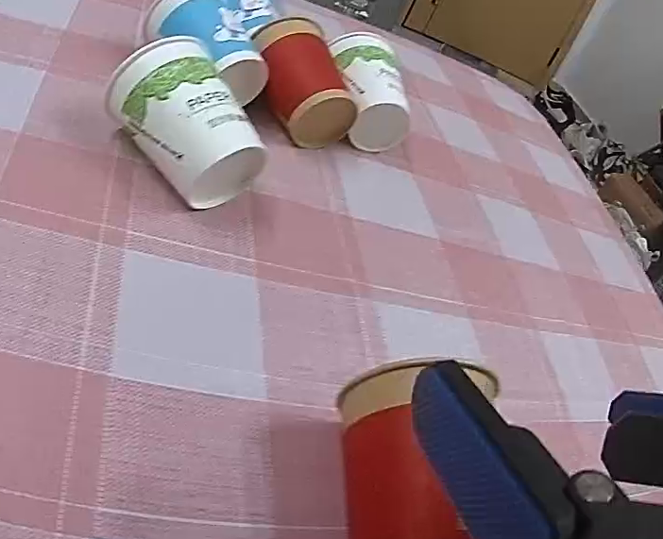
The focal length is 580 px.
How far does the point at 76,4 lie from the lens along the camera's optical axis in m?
0.444

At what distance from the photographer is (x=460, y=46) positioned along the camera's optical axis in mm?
2632

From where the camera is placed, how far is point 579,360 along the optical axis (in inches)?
16.73

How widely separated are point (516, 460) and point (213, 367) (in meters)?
0.197

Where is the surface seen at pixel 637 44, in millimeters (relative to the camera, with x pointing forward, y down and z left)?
(2420, -987, -1570)

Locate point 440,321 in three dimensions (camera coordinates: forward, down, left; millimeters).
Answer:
(374, 34, -72)

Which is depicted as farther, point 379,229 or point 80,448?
point 379,229

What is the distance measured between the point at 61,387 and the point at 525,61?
2.999 meters

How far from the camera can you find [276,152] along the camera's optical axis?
0.417 m

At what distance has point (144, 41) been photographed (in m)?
0.445

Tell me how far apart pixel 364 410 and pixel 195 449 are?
7.3 cm

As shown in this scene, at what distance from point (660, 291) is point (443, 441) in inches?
70.33

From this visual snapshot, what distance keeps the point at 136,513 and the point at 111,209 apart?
171mm

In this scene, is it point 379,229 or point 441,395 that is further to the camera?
point 379,229

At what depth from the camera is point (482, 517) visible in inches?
3.80

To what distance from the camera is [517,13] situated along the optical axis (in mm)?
2557

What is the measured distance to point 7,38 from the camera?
363 millimetres

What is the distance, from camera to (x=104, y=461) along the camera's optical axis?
8.35 inches

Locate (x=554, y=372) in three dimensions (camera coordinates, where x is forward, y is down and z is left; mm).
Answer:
(399, 77, -166)

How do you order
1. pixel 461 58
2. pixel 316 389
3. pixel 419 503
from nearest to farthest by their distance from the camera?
pixel 419 503 < pixel 316 389 < pixel 461 58

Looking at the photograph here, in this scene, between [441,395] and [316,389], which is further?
[316,389]

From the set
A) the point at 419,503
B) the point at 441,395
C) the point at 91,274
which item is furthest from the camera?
the point at 91,274

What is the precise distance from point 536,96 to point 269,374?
2.724m
